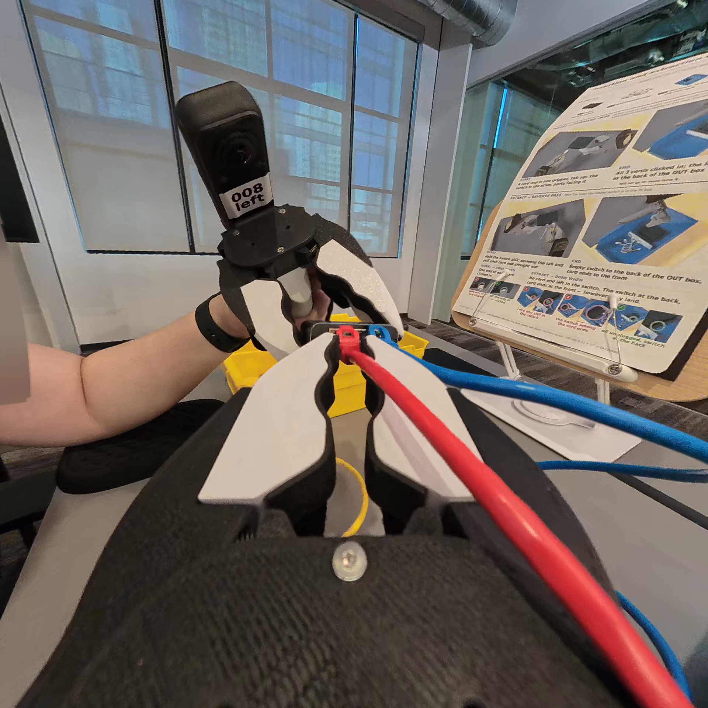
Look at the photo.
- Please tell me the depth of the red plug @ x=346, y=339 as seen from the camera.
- about 13.6 cm
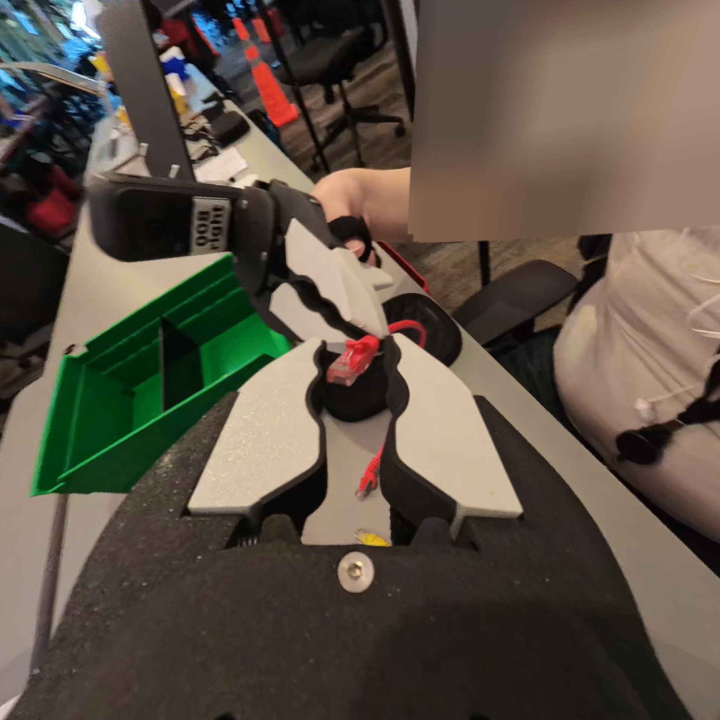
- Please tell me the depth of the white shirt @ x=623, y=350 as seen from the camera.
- about 30.2 cm
